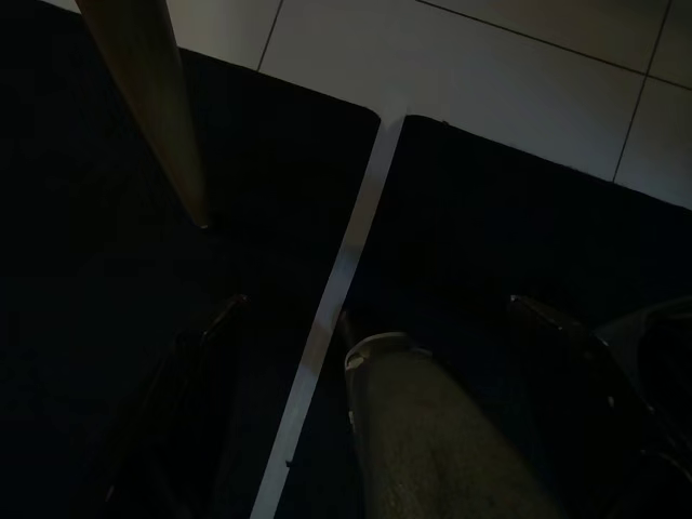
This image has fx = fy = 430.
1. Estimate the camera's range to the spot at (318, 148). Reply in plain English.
About 21.2in.
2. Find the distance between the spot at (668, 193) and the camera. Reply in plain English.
It's 22.2in away.
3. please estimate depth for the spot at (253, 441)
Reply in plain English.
It's 20.8in away.
